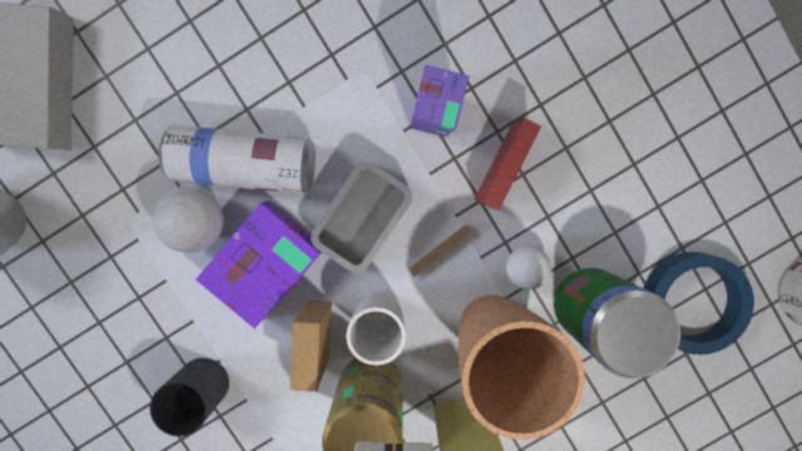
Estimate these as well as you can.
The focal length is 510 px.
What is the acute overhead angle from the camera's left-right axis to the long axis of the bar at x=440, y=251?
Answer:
38°
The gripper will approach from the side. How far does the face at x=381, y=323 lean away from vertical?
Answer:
89°
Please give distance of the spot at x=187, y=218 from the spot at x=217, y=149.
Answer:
67 mm
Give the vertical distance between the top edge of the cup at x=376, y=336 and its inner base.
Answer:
73 mm
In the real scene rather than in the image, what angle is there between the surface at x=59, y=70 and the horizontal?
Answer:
90°
